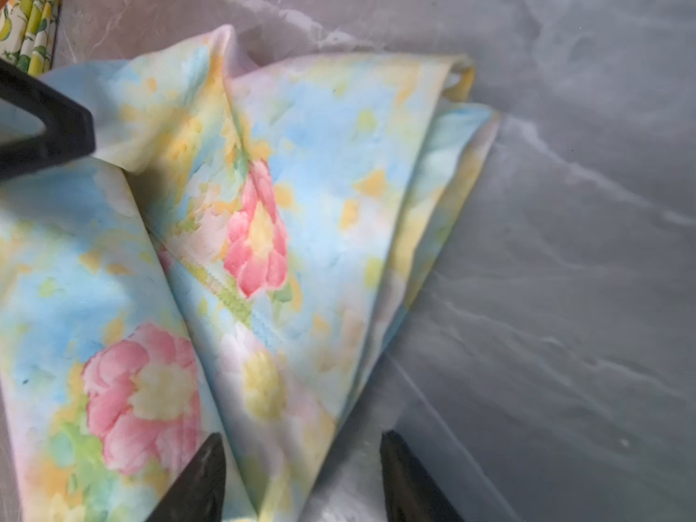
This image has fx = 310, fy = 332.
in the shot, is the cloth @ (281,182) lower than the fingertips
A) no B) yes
A)
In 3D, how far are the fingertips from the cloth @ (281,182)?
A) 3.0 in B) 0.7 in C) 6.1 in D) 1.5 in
A)
